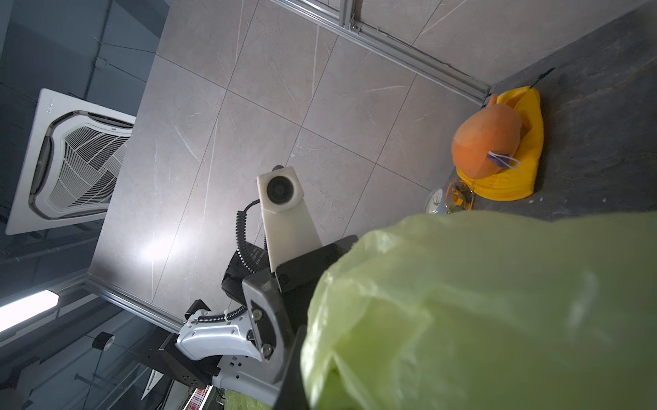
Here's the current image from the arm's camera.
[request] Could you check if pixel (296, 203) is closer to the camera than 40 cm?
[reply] yes
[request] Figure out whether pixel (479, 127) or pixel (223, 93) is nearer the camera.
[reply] pixel (479, 127)
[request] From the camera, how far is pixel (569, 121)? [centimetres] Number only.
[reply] 33.8
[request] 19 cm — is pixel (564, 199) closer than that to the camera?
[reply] no
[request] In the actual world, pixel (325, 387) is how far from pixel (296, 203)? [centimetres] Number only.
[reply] 13.9
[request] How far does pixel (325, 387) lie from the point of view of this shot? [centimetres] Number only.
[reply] 6.1
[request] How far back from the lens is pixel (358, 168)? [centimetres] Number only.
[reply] 70.3
